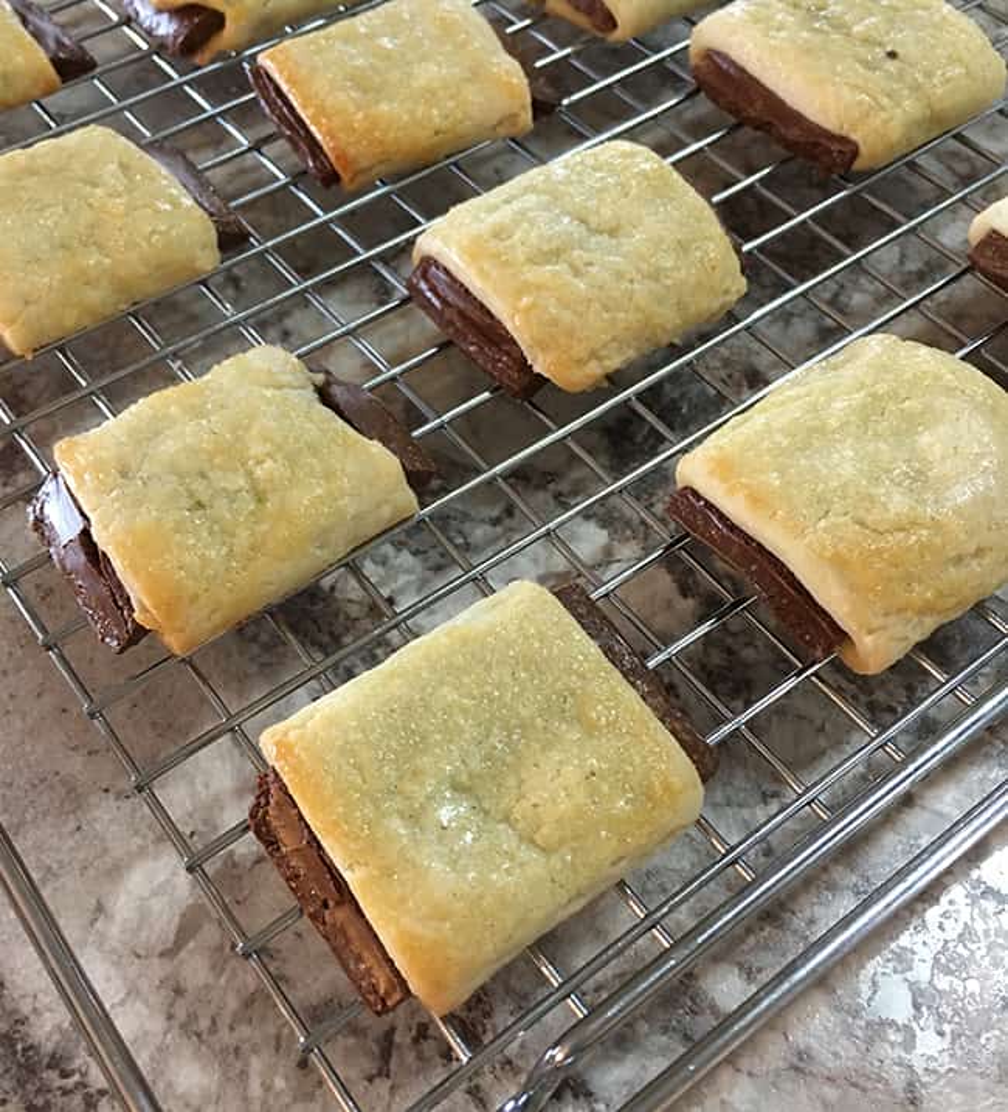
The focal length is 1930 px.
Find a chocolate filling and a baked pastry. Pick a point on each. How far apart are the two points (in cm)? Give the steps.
Chocolate filling: pixel (337, 890), depth: about 28.4 cm
Baked pastry: pixel (467, 796), depth: about 28.7 cm
Gap across the image: about 2.3 cm
Depth gap = 28.7 - 28.4 = 0.3 cm
Total distance = sqrt(gap across the image^2 + depth gap^2) = sqrt(2.3^2 + 0.3^2) = 2.3 cm
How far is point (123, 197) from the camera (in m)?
0.361
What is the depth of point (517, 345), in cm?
34.9
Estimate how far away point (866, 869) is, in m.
0.312
